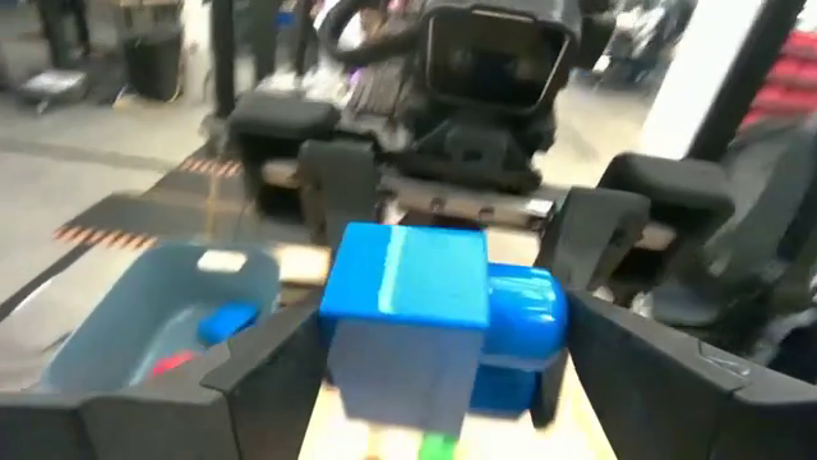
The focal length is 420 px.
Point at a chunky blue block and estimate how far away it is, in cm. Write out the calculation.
Pixel: (404, 307)
Opposite edges: (320, 309), (484, 337)
Size in the image = sqrt((484 - 320)^2 + (337 - 309)^2) = 166 px
Actual size: about 3.5 cm
Depth = focal length * actual size / size in the image = 420 * 3.5 / 166 = 8.9 cm
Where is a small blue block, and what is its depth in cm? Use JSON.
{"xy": [234, 317], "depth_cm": 59.3}
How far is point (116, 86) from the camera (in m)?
3.851
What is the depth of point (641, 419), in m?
0.076
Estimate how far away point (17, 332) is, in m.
1.545
